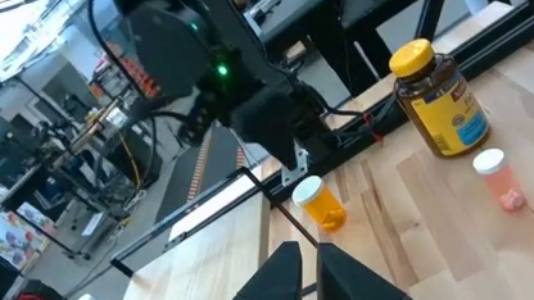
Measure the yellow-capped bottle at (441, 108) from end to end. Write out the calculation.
Physical size ~ 13.7 cm
Edges: (406, 45), (465, 152)
Size in pixels = sqrt((465 - 406)**2 + (152 - 45)**2) = 122 px
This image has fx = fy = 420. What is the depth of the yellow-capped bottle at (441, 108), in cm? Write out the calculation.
Distance from the camera = focal length * physical size / size in pixels = 420 * 13.7 / 122 = 47.2 cm
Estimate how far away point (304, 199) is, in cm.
52.4
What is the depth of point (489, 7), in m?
0.674
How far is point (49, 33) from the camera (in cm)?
448.3
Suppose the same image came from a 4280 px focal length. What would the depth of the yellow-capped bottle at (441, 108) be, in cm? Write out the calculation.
Distance from the camera = focal length * physical size / size in pixels = 4280 * 13.7 / 122 = 480.6 cm
